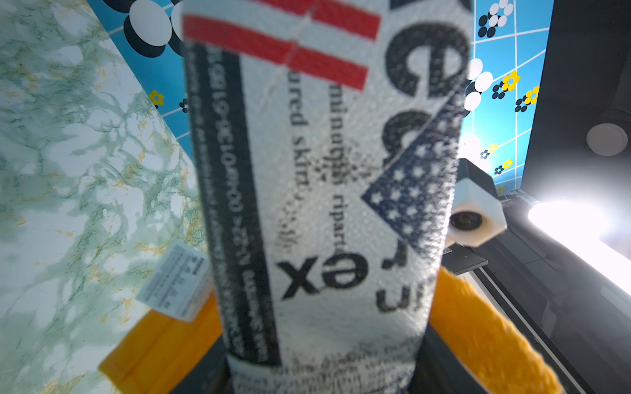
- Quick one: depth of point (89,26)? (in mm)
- 385 mm.
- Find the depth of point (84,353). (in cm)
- 26 cm.
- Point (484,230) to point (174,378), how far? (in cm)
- 17 cm.
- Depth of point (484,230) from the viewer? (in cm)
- 14 cm.
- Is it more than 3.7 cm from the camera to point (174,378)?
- Yes.
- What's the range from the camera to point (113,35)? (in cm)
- 43 cm.
